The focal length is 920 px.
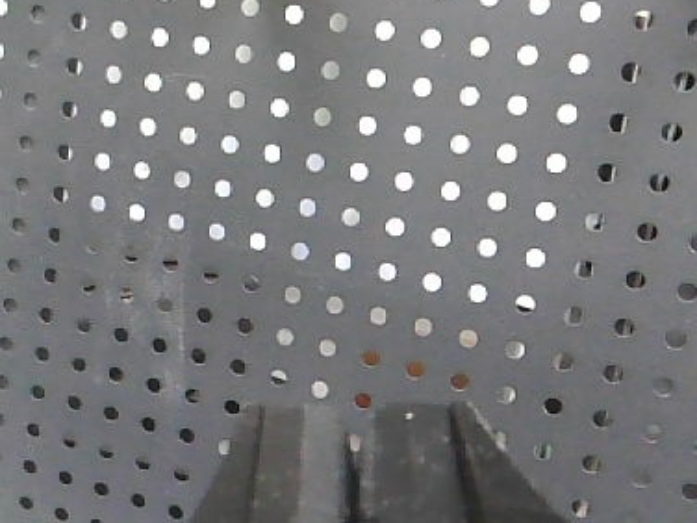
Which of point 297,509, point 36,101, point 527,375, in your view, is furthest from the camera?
point 36,101

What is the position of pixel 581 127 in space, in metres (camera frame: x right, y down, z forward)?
(0.075, -0.044, 0.295)

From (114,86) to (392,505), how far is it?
0.28 m

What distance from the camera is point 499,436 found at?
0.32 metres

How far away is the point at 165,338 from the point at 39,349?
0.190 ft

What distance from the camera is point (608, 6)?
11.22 inches

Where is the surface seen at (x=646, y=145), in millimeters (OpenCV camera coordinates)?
(94, -37, 290)

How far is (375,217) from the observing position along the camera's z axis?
1.049 feet

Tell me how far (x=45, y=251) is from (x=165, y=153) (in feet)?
0.22

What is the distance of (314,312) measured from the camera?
1.094ft

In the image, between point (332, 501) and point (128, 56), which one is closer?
point (332, 501)

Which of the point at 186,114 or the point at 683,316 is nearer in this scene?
the point at 683,316

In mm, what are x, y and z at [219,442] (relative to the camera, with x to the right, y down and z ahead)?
(-49, 69, 357)

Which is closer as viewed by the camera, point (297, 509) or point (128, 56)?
point (297, 509)

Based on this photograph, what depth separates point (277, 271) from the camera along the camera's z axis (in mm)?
334

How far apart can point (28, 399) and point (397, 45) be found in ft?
0.68

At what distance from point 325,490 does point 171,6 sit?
265 millimetres

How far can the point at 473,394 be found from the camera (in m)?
0.32

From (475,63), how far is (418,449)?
220 millimetres

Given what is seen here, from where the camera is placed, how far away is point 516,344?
31.8 cm

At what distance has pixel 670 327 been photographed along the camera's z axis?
300mm

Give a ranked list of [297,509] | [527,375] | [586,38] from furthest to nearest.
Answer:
1. [527,375]
2. [586,38]
3. [297,509]

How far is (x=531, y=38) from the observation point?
0.29 m
